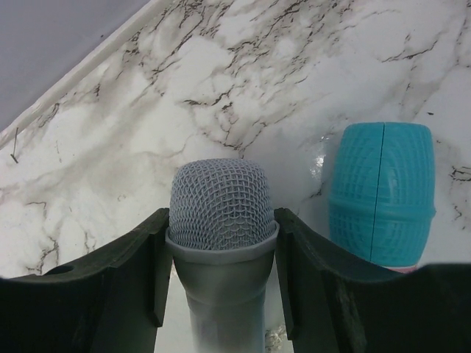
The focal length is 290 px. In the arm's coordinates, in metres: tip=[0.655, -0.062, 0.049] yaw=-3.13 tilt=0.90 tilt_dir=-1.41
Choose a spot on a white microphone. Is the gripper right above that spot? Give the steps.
White microphone: at (223, 229)
Where the gripper would land: (225, 216)
Error right in the picture ~ 0.007 m
Error up in the picture ~ -0.001 m
Picture right, in the arm's axes = (cos(yaw), sin(yaw)) = (cos(-3.13), sin(-3.13)) = (-1.000, -0.012)
Picture up, in the arm's axes = (-sin(yaw), cos(yaw)) = (0.012, -1.000)
Move = error right * picture right + error up * picture up = 0.007 * (-1.000, -0.012) + (-0.001) * (0.012, -1.000) = (-0.007, 0.001) m
Goal = tip + move = (0.655, -0.062) + (-0.007, 0.001) = (0.648, -0.061) m
Length of the move = sqrt((-0.007)**2 + 0.001**2) = 0.007 m
Lined up (within 0.02 m)? 0.007 < 0.02, so yes
